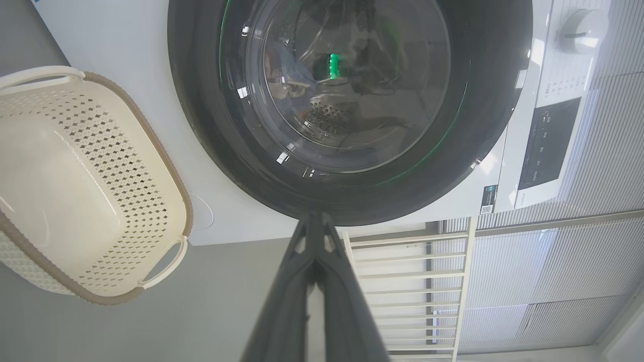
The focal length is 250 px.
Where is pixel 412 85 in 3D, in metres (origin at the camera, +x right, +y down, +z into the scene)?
(0.142, -0.174, 0.385)

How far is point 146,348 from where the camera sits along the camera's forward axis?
0.476m

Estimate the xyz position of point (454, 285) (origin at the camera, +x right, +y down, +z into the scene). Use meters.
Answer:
(1.092, 0.755, 2.036)

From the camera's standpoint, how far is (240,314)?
804mm

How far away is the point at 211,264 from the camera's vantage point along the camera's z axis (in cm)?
70.6

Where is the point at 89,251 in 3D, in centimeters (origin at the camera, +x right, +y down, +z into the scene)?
(-39.9, 9.6, 40.3)

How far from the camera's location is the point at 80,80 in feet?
1.018

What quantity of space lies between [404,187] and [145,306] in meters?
0.562

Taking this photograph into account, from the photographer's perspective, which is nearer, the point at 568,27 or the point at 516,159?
the point at 568,27

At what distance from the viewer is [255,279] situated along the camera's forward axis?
36.41 inches

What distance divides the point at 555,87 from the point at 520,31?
0.159 m

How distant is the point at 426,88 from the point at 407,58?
5.4cm

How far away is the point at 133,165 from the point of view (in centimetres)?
43.0

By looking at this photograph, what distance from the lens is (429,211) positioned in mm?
482

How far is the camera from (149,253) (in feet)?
1.335

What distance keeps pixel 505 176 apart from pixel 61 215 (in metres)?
0.768

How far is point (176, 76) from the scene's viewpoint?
0.346m

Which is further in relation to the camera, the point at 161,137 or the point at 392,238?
the point at 392,238

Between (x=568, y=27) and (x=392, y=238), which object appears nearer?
(x=568, y=27)

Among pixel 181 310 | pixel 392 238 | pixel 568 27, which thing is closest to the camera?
pixel 568 27

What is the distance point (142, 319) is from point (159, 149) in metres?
0.343

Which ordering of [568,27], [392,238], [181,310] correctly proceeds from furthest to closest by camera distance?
[392,238]
[181,310]
[568,27]

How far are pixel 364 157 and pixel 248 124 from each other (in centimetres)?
20.3
